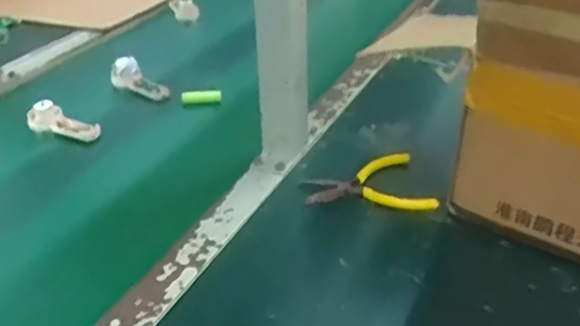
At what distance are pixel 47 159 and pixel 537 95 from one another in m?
0.508

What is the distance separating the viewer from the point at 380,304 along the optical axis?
1.644ft

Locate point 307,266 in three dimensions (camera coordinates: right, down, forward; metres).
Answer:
(0.015, 0.086, 0.537)

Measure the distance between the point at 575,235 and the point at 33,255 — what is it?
55.5 cm

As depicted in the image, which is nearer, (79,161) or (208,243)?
(208,243)

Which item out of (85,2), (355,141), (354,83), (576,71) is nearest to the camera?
(576,71)

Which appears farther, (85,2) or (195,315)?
(85,2)

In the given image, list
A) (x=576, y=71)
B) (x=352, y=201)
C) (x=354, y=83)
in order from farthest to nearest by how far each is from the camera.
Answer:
(x=354, y=83), (x=352, y=201), (x=576, y=71)

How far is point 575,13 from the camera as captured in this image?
1.405ft

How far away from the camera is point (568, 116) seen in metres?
0.469

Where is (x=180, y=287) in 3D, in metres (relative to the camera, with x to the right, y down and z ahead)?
(-0.086, 0.097, 0.504)

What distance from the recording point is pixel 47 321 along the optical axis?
0.735 meters

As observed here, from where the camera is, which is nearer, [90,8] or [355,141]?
[355,141]

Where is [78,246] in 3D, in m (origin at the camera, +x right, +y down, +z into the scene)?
(-0.245, 0.097, 0.746)

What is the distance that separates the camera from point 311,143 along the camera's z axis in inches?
27.73

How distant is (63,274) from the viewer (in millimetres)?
742

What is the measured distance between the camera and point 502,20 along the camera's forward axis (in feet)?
1.535

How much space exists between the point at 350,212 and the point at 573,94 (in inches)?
8.56

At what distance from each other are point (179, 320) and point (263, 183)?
0.195 meters

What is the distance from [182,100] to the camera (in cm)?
79.1

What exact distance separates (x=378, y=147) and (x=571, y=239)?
0.234 m

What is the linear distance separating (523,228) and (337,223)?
0.156m

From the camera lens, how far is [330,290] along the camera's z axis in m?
0.517
